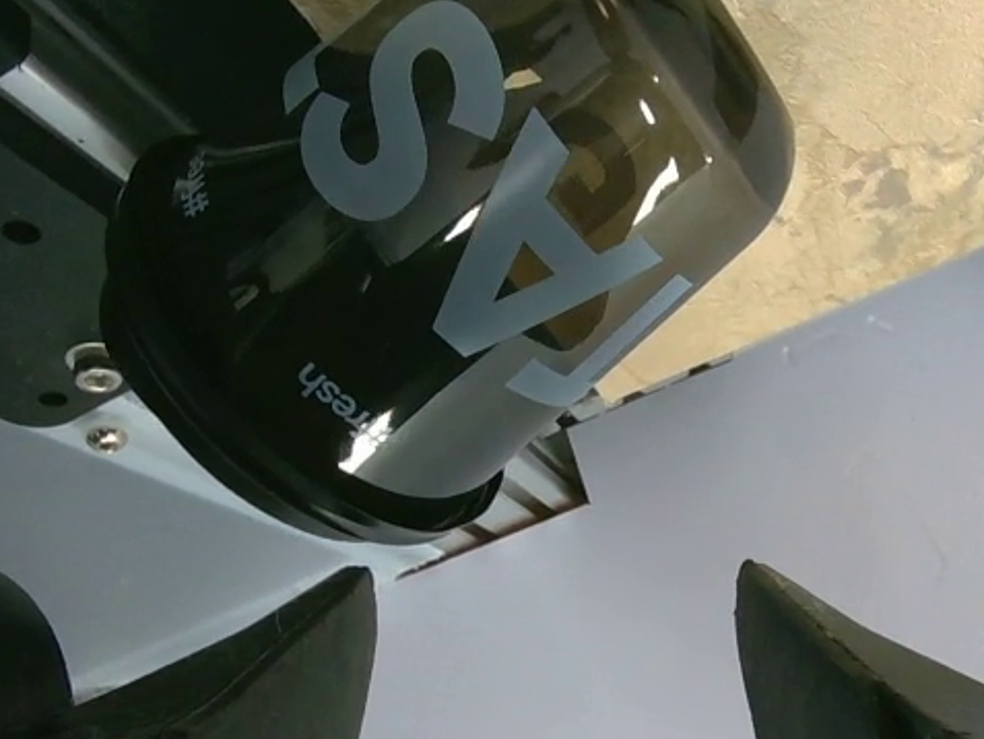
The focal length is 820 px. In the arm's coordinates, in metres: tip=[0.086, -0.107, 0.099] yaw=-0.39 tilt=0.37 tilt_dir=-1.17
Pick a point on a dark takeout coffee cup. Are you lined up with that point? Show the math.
Dark takeout coffee cup: pixel (444, 232)
Where the gripper would land: (447, 196)
Offset right in the image ~ -0.006 m
Offset up in the image ~ 0.056 m (measured in the arm's xy plane; from this camera angle, the point appears below the landing spot)
Image right, in the arm's axes = (cos(yaw), sin(yaw)) = (cos(-0.39), sin(-0.39)) = (0.925, -0.380)
Image up, in the arm's axes = (-sin(yaw), cos(yaw)) = (0.380, 0.925)
Move = offset right * image right + offset up * image up = -0.006 * (0.925, -0.380) + 0.056 * (0.380, 0.925) = (0.016, 0.054) m
New position = tip + move = (0.086, -0.107) + (0.016, 0.054) = (0.102, -0.053) m
Length of the move = sqrt(0.016**2 + 0.054**2) = 0.056 m
Lined up (within 0.02 m)? 0.056 >= 0.02, so no
